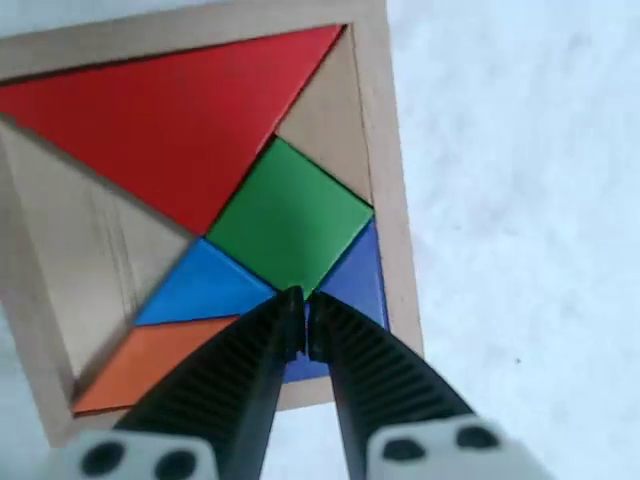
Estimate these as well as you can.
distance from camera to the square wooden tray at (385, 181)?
About 127 mm from the camera.
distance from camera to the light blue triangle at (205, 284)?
About 129 mm from the camera.
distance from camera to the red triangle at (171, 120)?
About 120 mm from the camera.
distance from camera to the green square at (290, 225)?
About 127 mm from the camera.
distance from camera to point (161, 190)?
About 123 mm from the camera.
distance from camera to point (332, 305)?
About 120 mm from the camera.
